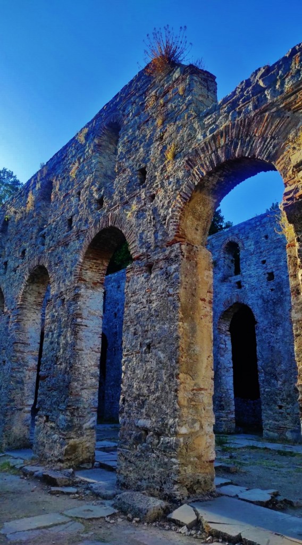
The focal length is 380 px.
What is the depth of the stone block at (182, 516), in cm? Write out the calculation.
Opposite edges: (168, 520), (190, 505)
True size ≈ 26.7 cm
Size in the image = sqrt((190 - 168)^2 + (520 - 505)^2) = 27 px
Depth = focal length * true size / size in the image = 380 * 26.7 / 27 = 375.8 cm
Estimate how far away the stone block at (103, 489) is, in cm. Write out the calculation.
Opposite edges: (89, 489), (117, 489)
True size ≈ 37.0 cm
Size in the image = 117 - 89 = 28 px
Depth = focal length * true size / size in the image = 380 * 37.0 / 28 = 502.1 cm
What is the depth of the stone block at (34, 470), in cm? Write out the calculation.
Opposite edges: (21, 469), (44, 470)
True size ≈ 37.7 cm
Size in the image = sqrt((44 - 21)^2 + (470 - 469)^2) = 23 px
Depth = focal length * true size / size in the image = 380 * 37.7 / 23 = 622.9 cm
